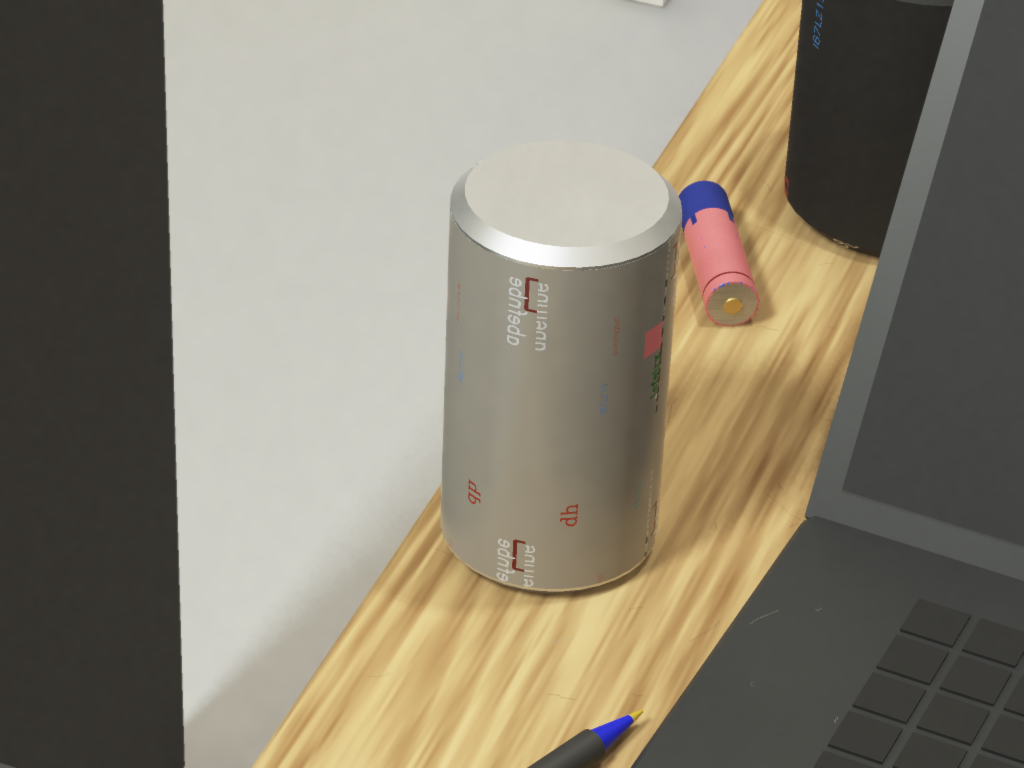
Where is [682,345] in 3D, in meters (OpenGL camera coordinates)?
(0.057, 0.013, -1.066)

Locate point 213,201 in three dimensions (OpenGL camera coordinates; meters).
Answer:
(-0.213, 0.130, -2.285)

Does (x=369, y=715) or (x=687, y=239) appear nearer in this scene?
(x=369, y=715)

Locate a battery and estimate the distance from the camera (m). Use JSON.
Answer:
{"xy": [717, 254], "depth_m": 1.080}

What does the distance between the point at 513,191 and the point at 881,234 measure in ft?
0.76

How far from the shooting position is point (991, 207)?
3.135 ft

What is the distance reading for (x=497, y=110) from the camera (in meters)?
2.41

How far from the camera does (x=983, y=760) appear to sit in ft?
2.89

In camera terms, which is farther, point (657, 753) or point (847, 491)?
point (847, 491)

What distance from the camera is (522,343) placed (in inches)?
35.47

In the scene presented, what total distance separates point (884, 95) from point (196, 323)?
1.14m

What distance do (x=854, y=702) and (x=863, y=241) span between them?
251 mm

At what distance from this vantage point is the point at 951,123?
37.82 inches

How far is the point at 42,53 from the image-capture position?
1407 millimetres

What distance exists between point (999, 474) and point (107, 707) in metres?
0.81

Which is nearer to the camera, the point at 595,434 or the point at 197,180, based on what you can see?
the point at 595,434

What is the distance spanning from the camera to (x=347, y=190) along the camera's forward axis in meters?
2.30

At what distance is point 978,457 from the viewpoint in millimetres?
954
